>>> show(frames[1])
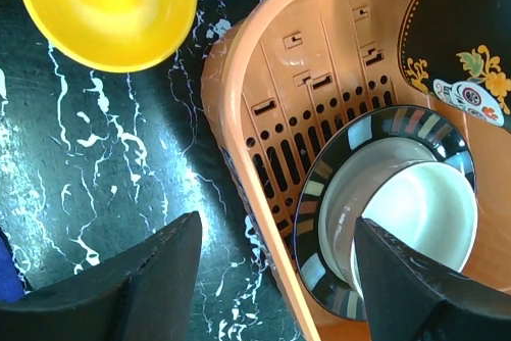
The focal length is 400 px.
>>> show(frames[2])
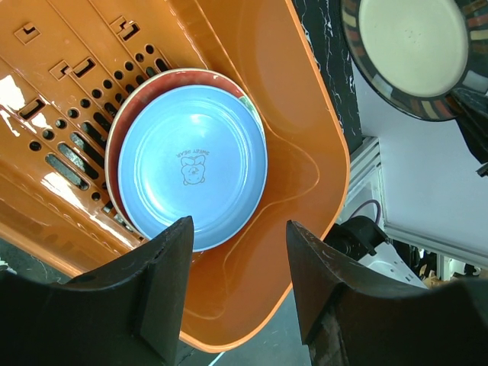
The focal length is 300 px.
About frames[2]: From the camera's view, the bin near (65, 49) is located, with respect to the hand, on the left.
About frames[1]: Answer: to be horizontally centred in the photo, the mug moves left.
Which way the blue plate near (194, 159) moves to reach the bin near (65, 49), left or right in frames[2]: left.
